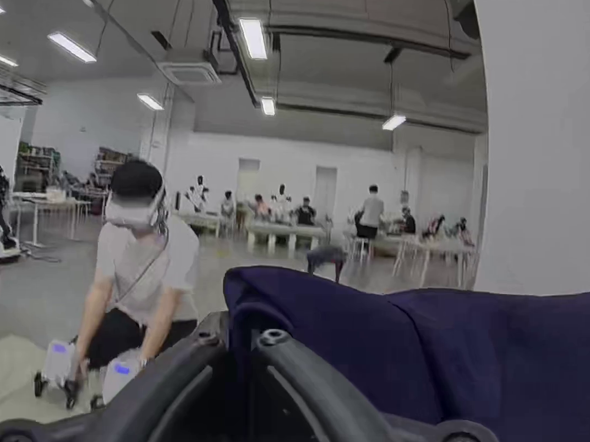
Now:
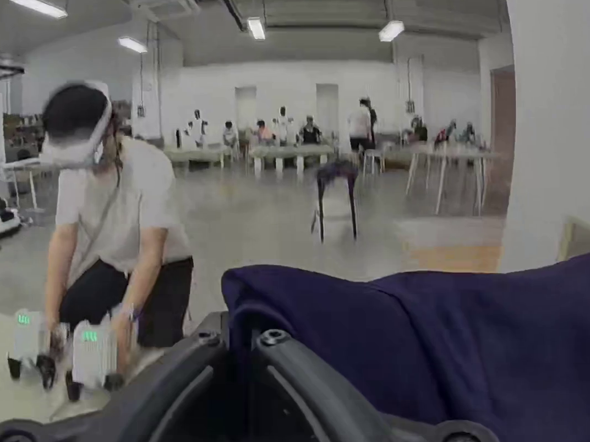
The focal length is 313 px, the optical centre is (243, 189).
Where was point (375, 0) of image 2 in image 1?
[381, 91]
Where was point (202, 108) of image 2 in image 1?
[205, 174]
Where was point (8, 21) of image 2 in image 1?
[37, 50]
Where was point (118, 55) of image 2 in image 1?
[135, 109]
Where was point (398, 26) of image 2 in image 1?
[401, 118]
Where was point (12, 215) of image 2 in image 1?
[14, 244]
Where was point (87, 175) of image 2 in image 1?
[128, 234]
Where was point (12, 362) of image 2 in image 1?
[38, 381]
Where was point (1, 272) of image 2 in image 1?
[0, 297]
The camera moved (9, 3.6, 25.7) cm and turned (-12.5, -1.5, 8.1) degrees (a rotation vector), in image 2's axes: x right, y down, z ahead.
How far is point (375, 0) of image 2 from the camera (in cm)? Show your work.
Same point in image 1: (381, 91)
Lens distortion: too large to triangulate
Estimated depth: about 829.4 cm
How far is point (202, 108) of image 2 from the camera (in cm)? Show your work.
Same point in image 1: (205, 174)
Lens distortion: small
With the camera's turn undone = (205, 174) rotated by (12.5, 1.5, -8.1) degrees = (205, 109)
Shift in x = 205 - 202 = 3 px, too small to triangulate
Estimated depth: about 847.1 cm
